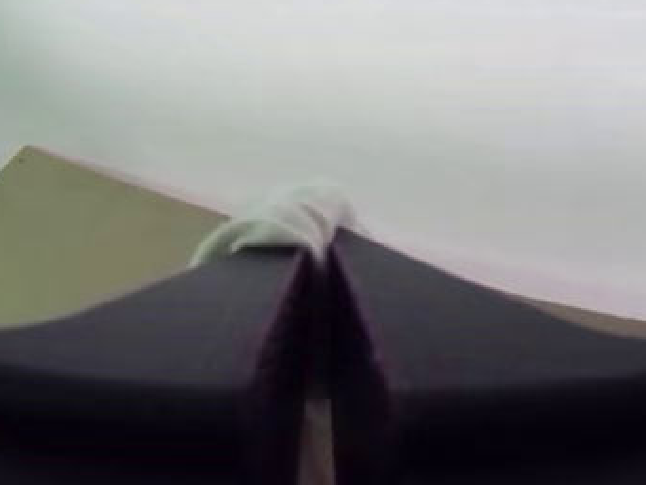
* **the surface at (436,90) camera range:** 395 mm
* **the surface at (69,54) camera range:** 619 mm
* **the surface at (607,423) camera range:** 41 mm
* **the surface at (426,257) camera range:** 546 mm
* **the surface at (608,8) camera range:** 289 mm
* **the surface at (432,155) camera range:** 446 mm
